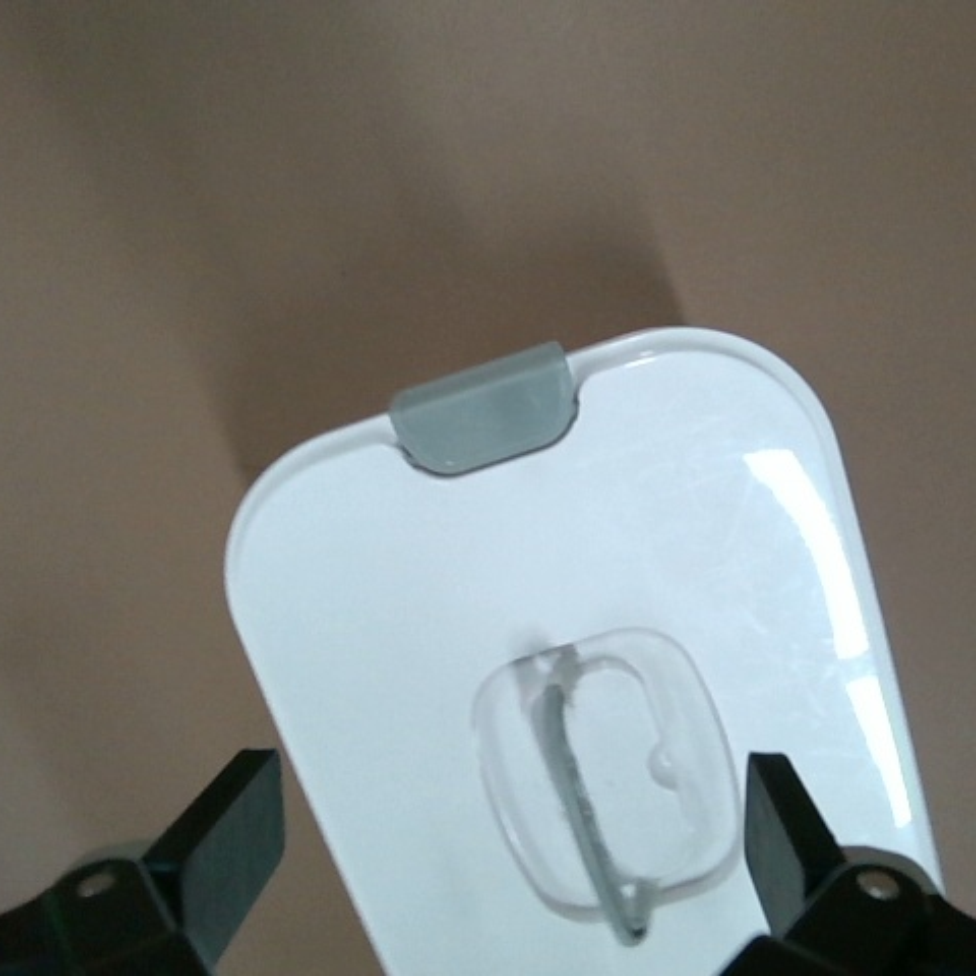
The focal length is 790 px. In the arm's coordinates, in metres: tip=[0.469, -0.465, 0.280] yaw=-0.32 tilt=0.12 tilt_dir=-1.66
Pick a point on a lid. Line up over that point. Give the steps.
Lid: pixel (545, 590)
Going straight down, the gripper lands at: (525, 591)
Error right in the picture ≈ 0.008 m
Error up in the picture ≈ -0.001 m
Picture right, in the arm's axes = (cos(yaw), sin(yaw)) = (cos(-0.32), sin(-0.32)) = (0.949, -0.315)
Picture up, in the arm's axes = (-sin(yaw), cos(yaw)) = (0.315, 0.949)
Move = error right × picture right + error up × picture up = 0.008 × (0.949, -0.315) + (-0.001) × (0.315, 0.949) = (0.007, -0.003) m
Target = tip + move = (0.469, -0.465) + (0.007, -0.003) = (0.476, -0.468) m
Distance to move = √(0.007² + (-0.003)²) = 0.008 m
Lined up to begin with (within 0.02 m)? 0.008 < 0.02, so yes
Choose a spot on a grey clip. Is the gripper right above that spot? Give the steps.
Grey clip: pixel (497, 411)
Going straight down, the gripper lands at: (525, 591)
Error right in the picture ≈ -0.007 m
Error up in the picture ≈ 0.068 m
Picture right, in the arm's axes = (cos(yaw), sin(yaw)) = (cos(-0.32), sin(-0.32)) = (0.949, -0.315)
Picture up, in the arm's axes = (-sin(yaw), cos(yaw)) = (0.315, 0.949)
Move = error right × picture right + error up × picture up = -0.007 × (0.949, -0.315) + 0.068 × (0.315, 0.949) = (0.015, 0.067) m
Target = tip + move = (0.469, -0.465) + (0.015, 0.067) = (0.484, -0.398) m
Distance to move = √(0.015² + 0.067²) = 0.069 m
Lined up (within 0.02 m)? 0.069 ≥ 0.02, so no
